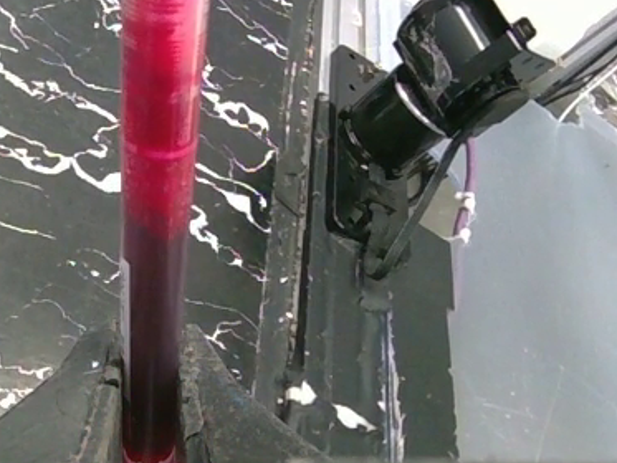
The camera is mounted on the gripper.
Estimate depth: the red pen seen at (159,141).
8.7 cm

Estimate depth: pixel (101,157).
40.1 cm

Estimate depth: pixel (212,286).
40.6 cm

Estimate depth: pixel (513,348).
56.7 cm

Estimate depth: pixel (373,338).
47.4 cm

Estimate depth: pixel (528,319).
60.1 cm

